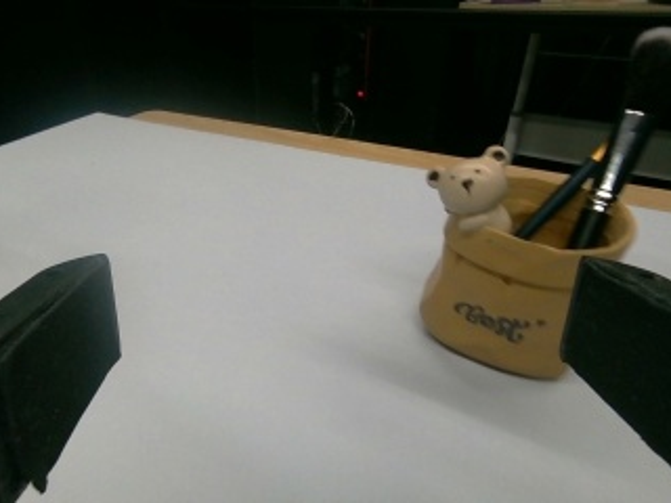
Checking: how far is the spot at (221,179) from my camera right now? No need to be exact.
0.44m.
Which has more distance from the camera: the spot at (315,61) or the bear at (472,193)?
The spot at (315,61).
Let me know whether the pot at (525,283) is farther from the camera than 0.39m. Write 1 for yes and 0 for no.
0
What's the spatial distance between the pot at (525,283) and the brush at (623,137)? No need to be exact.
0.08m.
Where along the depth axis is the brush at (623,137), counting from the camera? No need to be exact.
0.21m.
How far off is the spot at (5,133) from whoever took this picture? No need to be exact.
1.13m.
Give me the depth of the spot at (74,185). No need to be exact.
0.43m.
